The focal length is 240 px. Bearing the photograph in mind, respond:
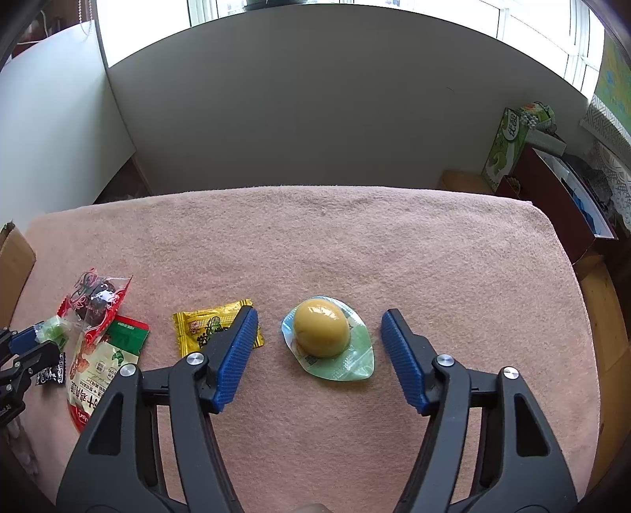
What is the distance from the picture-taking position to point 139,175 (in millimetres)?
650

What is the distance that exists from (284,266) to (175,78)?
0.623 m

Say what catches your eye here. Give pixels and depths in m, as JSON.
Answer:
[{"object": "jelly cup", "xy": [327, 343], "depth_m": 0.103}]

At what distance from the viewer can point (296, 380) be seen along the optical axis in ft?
0.343

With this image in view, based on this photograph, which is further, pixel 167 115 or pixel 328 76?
pixel 167 115

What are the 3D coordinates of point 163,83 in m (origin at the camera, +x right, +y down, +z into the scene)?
(-0.403, -0.433, 0.427)

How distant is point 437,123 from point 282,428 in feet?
2.220

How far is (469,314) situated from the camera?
0.385ft

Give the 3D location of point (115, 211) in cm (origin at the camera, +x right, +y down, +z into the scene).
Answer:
(-21.6, -4.0, 19.1)

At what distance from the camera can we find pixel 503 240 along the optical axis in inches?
5.80

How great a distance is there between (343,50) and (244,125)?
0.311 meters

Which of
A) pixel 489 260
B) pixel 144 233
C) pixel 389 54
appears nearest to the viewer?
pixel 489 260

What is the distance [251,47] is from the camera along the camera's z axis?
388 millimetres

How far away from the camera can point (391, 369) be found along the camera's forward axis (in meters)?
0.105

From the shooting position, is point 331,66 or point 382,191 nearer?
point 382,191

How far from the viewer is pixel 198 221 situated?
172mm

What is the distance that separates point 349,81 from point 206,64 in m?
0.345

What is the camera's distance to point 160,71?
39.8cm
